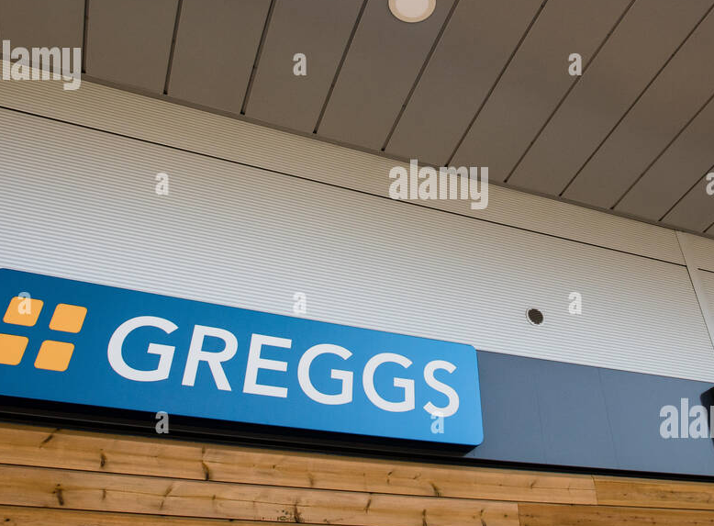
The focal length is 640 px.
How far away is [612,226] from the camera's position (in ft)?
13.0

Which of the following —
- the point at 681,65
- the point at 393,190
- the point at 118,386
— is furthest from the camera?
the point at 393,190

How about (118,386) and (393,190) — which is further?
(393,190)

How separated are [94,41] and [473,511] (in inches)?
107

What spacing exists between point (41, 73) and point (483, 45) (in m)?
2.14

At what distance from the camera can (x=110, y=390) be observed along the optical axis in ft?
7.86

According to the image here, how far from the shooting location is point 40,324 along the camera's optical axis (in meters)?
2.47

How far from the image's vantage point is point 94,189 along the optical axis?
302cm

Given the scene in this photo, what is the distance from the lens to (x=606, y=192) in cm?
387

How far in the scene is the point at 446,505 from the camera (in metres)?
2.58

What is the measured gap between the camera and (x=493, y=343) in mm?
3188

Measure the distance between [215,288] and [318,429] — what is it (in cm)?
81

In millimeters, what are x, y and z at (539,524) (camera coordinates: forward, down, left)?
(2645, 1083, -760)

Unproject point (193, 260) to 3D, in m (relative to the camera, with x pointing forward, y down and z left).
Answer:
(2.98, -0.02, 0.72)

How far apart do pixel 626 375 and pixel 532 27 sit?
1.85 m

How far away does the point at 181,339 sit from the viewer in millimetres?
2607

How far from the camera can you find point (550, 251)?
146 inches

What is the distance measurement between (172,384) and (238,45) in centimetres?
163

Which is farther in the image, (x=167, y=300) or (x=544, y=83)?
(x=544, y=83)

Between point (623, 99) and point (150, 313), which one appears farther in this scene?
point (623, 99)

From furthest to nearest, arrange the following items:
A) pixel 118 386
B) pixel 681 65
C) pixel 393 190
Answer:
pixel 393 190, pixel 681 65, pixel 118 386

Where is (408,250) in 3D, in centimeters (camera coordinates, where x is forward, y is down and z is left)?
(342, -7, -28)

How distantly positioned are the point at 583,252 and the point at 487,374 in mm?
1234
